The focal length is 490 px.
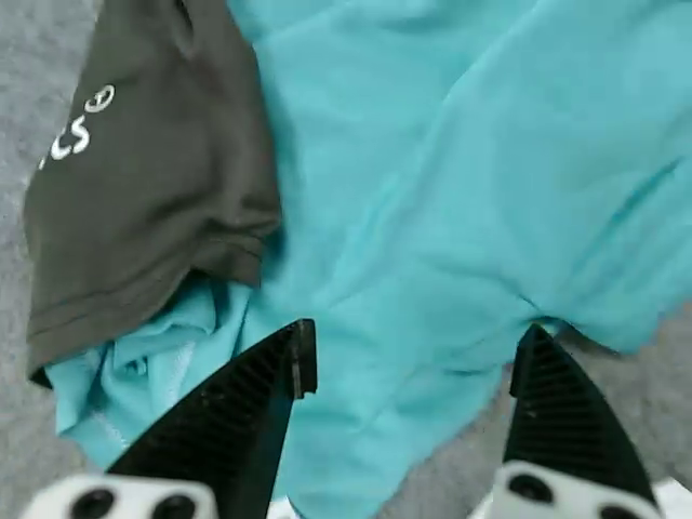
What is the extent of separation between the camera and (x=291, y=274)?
20.9 centimetres

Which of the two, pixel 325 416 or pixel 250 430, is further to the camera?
pixel 325 416

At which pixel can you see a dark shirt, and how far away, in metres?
(152, 185), 0.205 metres

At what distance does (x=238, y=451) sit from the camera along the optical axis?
0.09m

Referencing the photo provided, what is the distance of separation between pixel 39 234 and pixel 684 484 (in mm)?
288

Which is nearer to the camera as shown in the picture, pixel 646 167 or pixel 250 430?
pixel 250 430

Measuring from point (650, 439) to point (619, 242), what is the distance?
0.08 metres

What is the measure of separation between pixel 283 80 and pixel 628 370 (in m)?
0.19

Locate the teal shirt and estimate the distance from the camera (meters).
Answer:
(453, 162), 0.210 meters

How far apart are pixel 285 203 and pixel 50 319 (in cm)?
10.4

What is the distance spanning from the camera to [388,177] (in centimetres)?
21.2

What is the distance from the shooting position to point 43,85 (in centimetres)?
24.3

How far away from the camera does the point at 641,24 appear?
21.2 cm

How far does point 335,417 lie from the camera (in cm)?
20.3

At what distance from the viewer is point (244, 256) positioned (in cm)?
20.6

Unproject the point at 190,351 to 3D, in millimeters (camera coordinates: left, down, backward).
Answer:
(59, 41, -203)

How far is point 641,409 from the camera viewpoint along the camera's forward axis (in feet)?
0.68

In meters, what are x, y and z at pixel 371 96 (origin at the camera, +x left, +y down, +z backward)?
(-0.017, -0.068, -0.215)
